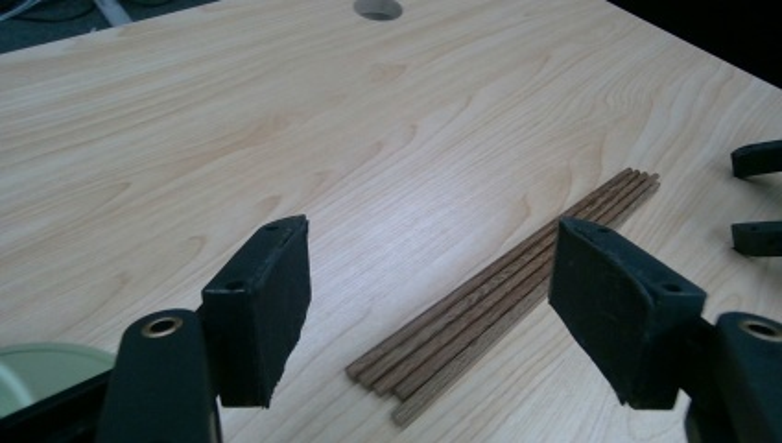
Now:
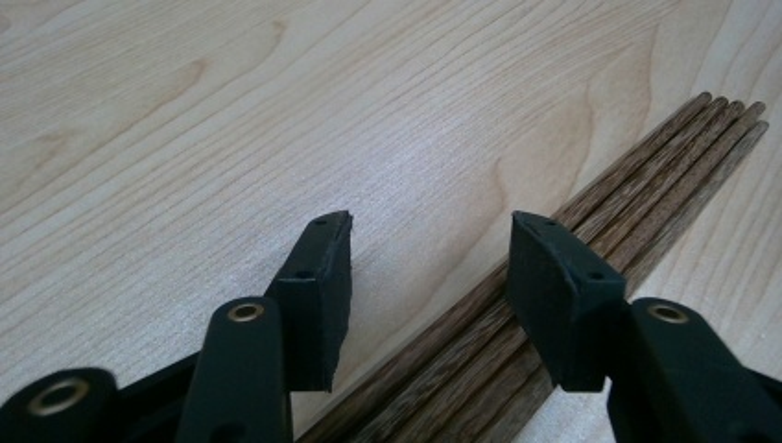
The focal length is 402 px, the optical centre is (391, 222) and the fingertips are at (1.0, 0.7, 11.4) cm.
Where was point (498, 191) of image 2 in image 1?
[526, 208]
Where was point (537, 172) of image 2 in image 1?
[545, 200]
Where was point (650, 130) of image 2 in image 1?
[600, 184]
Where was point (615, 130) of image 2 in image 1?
[582, 183]
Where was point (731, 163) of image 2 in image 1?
[639, 200]
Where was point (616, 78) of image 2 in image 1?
[584, 158]
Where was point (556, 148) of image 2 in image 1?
[553, 190]
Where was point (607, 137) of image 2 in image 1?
[579, 186]
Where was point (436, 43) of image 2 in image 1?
[492, 138]
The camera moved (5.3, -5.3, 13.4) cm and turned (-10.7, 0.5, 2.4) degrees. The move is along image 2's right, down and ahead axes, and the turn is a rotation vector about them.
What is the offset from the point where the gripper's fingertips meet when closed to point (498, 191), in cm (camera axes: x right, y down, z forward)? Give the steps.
Same point in image 1: (526, 208)
Lens distortion: small
With the camera's turn undone = (526, 208) rotated by (10.7, -0.5, -2.4) degrees = (523, 126)
Parallax in y = 126 - 191 = -65 px
Pixels from centre = 126 - 222 = -96 px
Depth = (focal length * move down - pixels from centre * move ahead) / parallax = (402 * (-5.3) - (-96) * 13.4) / (-65) = (-2130.6 - (-1286.4)) / (-65) = -844.2 / (-65) = 13.0 cm
Right of the camera = (x - centre x) * depth / focal length = (498 - 391) * 13.0 / 402 = 3.5 cm
Down from the camera = (y - centre y) * depth / focal length = (191 - 222) * 13.0 / 402 = -1.0 cm
Offset = (right, down, depth) - fingertips = (3.5, -1.0, 13.0) - (1.0, 0.7, 11.4) = (2.5, -1.7, 1.6) cm
Between the fingers? no
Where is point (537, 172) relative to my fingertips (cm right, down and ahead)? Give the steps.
Same point in image 1: (545, 200)
Lens distortion: small
With the camera's turn undone = (545, 200) rotated by (10.7, -0.5, -2.4) degrees = (543, 117)
Parallax in y = 117 - 172 = -55 px
Pixels from centre = 117 - 222 = -105 px
Depth = (focal length * move down - pixels from centre * move ahead) / parallax = (402 * (-5.3) - (-105) * 13.4) / (-55) = (-2130.6 - (-1407)) / (-55) = -723.6 / (-55) = 13.2 cm
Right of the camera = (x - centre x) * depth / focal length = (537 - 391) * 13.2 / 402 = 4.8 cm
Down from the camera = (y - centre y) * depth / focal length = (172 - 222) * 13.2 / 402 = -1.6 cm
Offset = (right, down, depth) - fingertips = (4.8, -1.6, 13.2) - (1.0, 0.7, 11.4) = (3.8, -2.3, 1.8) cm
Between the fingers? no
